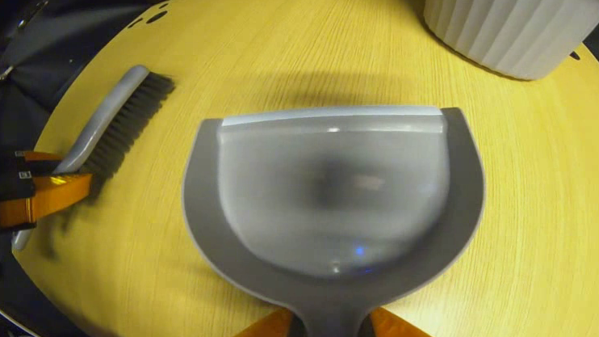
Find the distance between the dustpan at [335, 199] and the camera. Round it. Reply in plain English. The camera is 16 centimetres from the dustpan at [335, 199].
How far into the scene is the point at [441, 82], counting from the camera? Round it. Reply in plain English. 20 centimetres or so.
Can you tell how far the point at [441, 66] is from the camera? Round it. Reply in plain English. About 21 centimetres.
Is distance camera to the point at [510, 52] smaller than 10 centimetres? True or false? False
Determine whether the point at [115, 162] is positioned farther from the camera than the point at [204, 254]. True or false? True
